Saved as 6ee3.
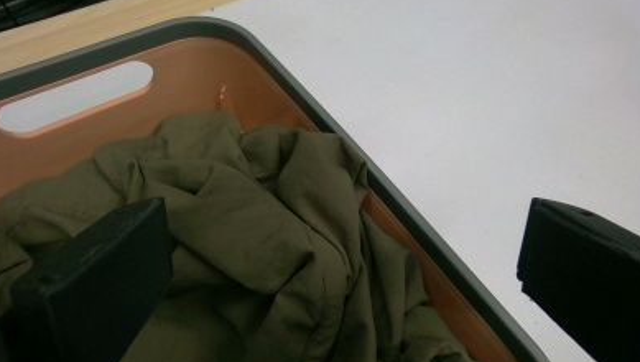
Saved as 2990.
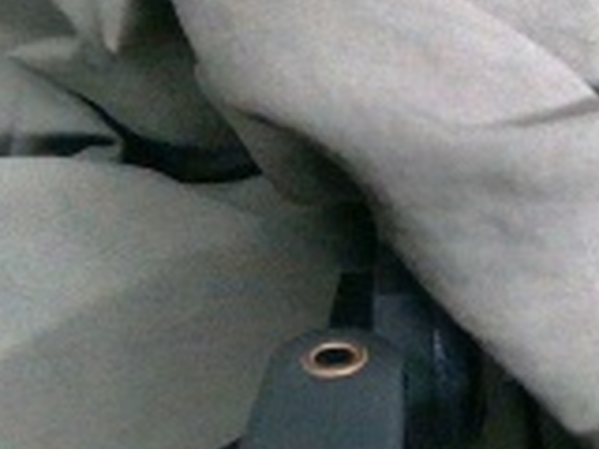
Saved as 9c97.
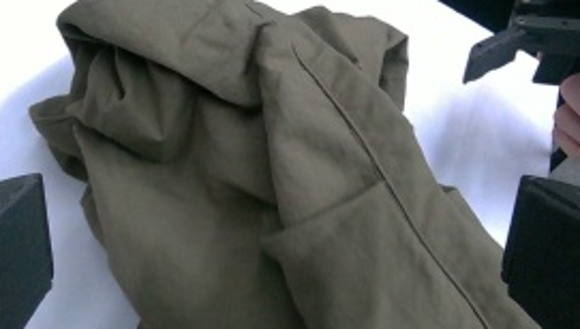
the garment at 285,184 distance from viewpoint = 13.3cm.
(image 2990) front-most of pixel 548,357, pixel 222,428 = Pixel 548,357.
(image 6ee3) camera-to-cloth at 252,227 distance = 14.5cm.
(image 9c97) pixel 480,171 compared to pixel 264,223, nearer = Pixel 264,223.
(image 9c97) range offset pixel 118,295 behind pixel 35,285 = 15.0cm.
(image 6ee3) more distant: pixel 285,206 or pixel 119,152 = Pixel 119,152.
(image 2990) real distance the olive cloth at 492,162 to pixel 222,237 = 6.2cm.
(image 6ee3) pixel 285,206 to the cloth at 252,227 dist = 2.0cm.
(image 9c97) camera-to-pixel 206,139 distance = 15.7cm.
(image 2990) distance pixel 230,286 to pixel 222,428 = 2.3cm.
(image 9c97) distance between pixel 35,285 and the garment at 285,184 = 7.1cm.
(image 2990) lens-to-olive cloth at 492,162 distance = 7.1cm.
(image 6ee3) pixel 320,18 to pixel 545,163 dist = 25.0cm.
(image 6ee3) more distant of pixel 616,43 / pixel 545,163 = Pixel 616,43.
